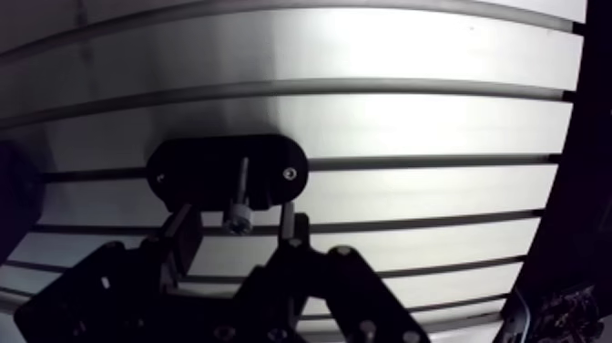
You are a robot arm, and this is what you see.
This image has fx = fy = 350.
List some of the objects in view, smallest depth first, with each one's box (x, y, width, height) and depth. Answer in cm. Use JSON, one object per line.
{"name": "black oval mount", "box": [147, 134, 162, 79], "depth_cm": 20.6}
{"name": "metal bolt", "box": [282, 167, 15, 14], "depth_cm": 20.8}

